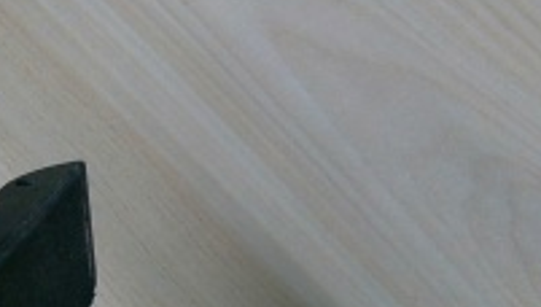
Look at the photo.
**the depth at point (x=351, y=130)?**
about 0.178 meters

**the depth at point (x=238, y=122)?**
about 0.177 meters

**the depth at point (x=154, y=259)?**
about 0.164 meters

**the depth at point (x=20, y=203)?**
about 0.081 meters

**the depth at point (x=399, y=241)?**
about 0.170 meters

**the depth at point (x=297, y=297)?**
about 0.164 meters

